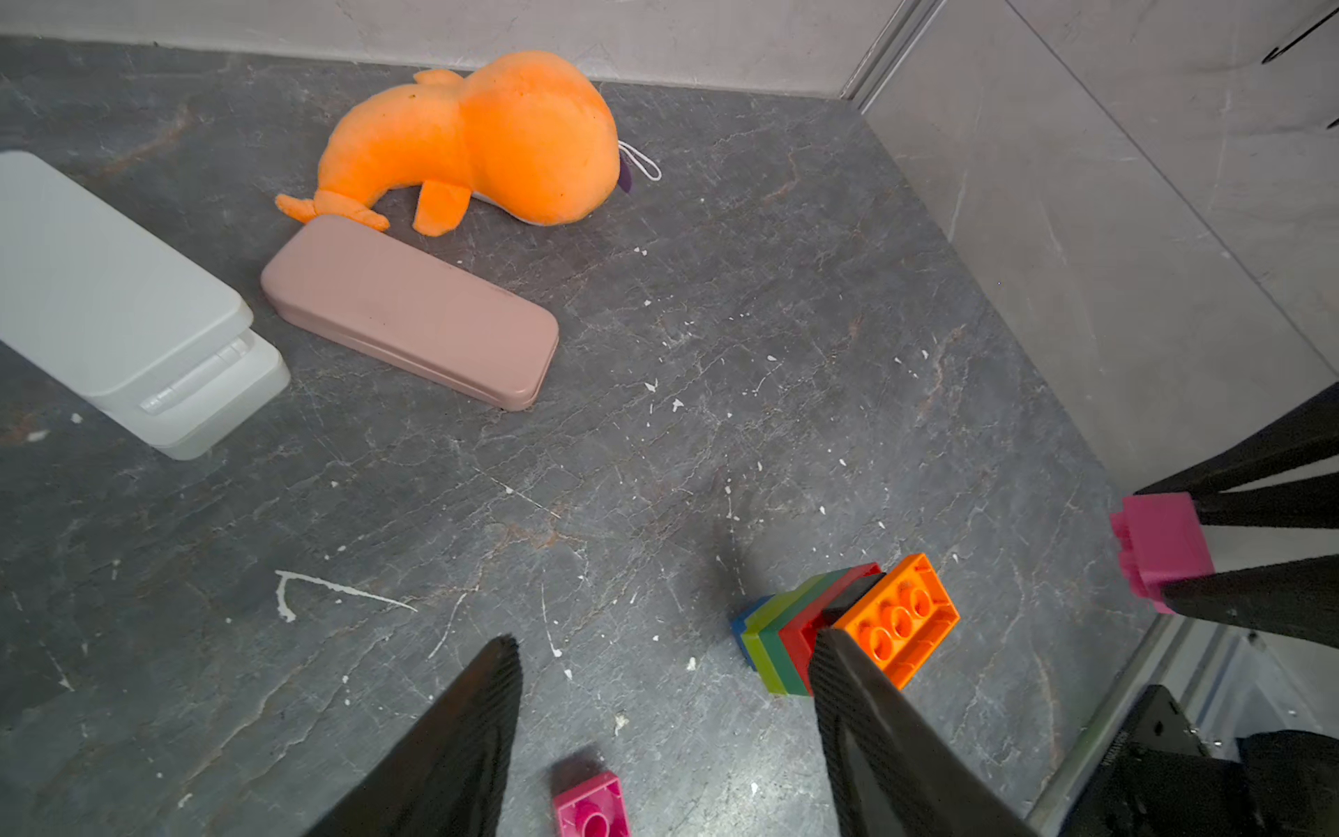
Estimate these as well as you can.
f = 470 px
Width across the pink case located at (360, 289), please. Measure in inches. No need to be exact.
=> About 3 in across.
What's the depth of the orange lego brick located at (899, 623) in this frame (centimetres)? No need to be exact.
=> About 21 cm from the camera.
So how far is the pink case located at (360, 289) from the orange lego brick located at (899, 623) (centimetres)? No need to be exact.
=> ~33 cm
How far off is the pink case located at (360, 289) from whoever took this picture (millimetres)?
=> Close to 277 mm.
